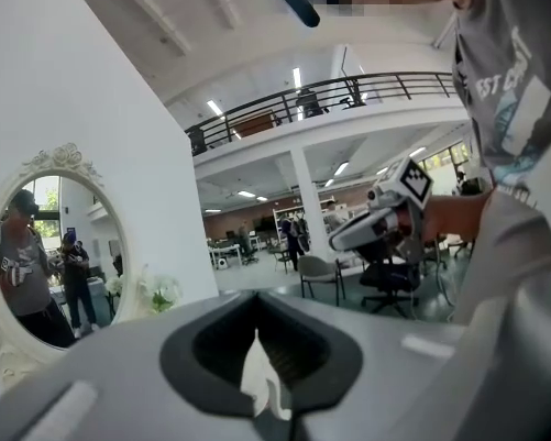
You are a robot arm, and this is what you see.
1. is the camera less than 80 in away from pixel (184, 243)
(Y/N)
Y
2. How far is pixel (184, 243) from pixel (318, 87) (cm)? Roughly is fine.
Around 406 cm.
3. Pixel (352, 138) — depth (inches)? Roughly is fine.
Roughly 113 in from the viewpoint.
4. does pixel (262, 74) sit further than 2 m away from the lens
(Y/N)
Y
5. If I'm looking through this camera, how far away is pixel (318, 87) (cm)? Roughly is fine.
306 cm from the camera.
